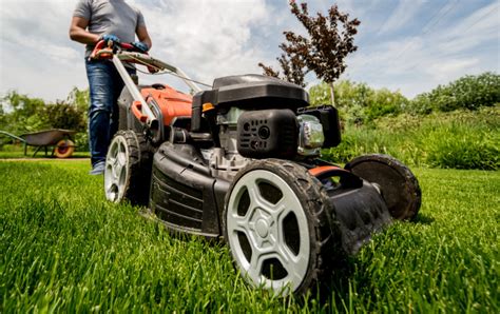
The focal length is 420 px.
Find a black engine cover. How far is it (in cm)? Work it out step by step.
Position in the image: (268, 134)
Edges: (238, 136), (297, 132)
Span in pixels = √((297 − 238)² + (136 − 132)²) = 59 px
Actual span ≈ 13.4 cm
Distance = focal length × actual span ÷ span in pixels = 420 × 13.4 ÷ 59 = 95.4 cm
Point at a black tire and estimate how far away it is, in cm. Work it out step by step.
Position in the image: (283, 229)
Edges: (263, 160), (296, 294)
Span in pixels = √((296 − 263)² + (294 − 160)²) = 138 px
Actual span ≈ 27.6 cm
Distance = focal length × actual span ÷ span in pixels = 420 × 27.6 ÷ 138 = 84.0 cm
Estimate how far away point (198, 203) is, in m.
1.052
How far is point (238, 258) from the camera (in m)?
0.892
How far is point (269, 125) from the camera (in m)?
0.943
